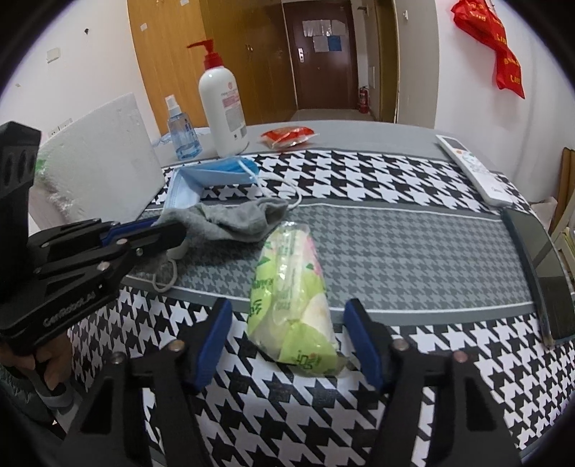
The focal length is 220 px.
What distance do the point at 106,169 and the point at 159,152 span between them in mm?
320

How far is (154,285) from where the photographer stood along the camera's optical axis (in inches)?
6.39

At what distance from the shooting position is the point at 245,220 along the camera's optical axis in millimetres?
159

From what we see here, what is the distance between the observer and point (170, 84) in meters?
1.027

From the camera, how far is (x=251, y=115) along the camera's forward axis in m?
1.598

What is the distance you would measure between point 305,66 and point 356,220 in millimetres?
3719

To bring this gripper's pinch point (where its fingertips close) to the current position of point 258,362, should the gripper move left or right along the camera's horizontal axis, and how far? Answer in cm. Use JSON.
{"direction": "left", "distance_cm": 1.8}

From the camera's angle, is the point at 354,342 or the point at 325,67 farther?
the point at 325,67

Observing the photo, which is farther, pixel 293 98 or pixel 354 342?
pixel 293 98

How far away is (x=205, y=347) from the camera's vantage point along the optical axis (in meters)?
0.074

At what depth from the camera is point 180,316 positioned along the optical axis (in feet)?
0.465

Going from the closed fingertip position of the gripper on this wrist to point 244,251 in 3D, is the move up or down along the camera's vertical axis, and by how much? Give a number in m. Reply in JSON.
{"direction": "up", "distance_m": 0.031}

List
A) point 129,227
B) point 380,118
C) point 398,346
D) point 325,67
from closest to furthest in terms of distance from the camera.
point 398,346 → point 129,227 → point 380,118 → point 325,67

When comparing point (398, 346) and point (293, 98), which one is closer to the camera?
point (398, 346)

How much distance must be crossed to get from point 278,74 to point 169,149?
8.378 feet

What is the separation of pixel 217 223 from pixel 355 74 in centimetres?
376.0

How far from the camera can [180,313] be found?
14.3 centimetres

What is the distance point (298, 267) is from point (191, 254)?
0.369ft

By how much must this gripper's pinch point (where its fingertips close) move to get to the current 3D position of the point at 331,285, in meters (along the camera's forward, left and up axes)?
(0.016, -0.028, 0.009)

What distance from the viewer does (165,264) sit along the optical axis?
0.179m

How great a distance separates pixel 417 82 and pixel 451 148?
1289 millimetres

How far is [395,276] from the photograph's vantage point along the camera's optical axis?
142mm

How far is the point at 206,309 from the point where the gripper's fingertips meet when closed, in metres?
0.061

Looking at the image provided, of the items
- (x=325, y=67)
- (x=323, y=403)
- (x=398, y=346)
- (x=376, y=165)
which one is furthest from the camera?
(x=325, y=67)

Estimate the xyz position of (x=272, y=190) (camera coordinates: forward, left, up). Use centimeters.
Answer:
(23.3, 1.7, 5.8)

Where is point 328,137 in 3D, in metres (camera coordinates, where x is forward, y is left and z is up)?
(0.323, -0.066, 0.174)

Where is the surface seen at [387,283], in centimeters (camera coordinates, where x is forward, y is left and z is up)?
(13.9, -6.9, -2.7)
